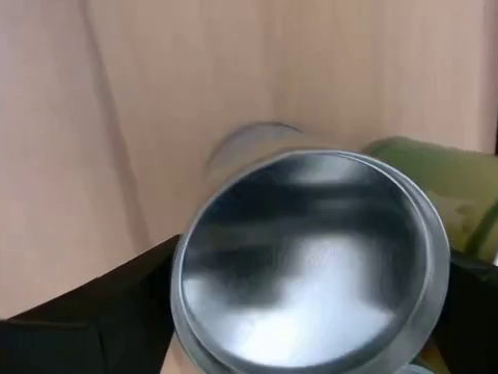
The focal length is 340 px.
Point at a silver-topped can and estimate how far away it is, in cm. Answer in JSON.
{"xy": [309, 259], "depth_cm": 8.5}
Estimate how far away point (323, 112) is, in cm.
17.7
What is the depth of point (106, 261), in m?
0.21
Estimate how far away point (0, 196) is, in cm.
19.1
